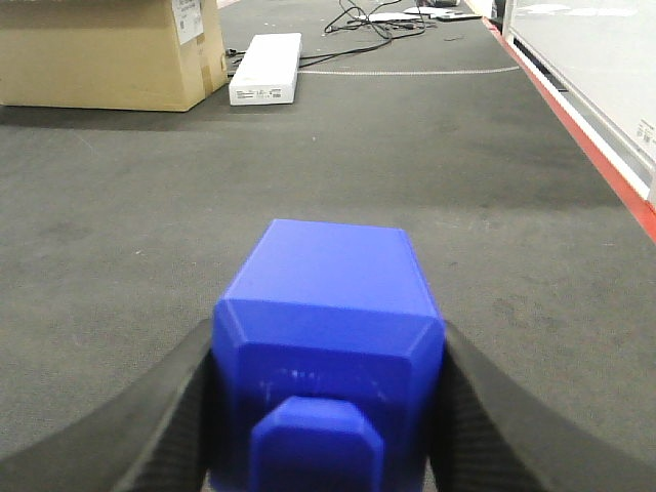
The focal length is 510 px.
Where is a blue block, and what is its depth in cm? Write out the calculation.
Position in the image: (326, 315)
Edge pixels: (213, 355), (441, 356)
Apparent span = sqrt((441 - 213)^2 + (356 - 355)^2) = 228 px
Physical span ≈ 4.5 cm
Depth = focal length * physical span / apparent span = 510 * 4.5 / 228 = 10.1 cm
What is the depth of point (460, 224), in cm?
65.1
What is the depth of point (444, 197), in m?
0.720
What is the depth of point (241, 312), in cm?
9.9
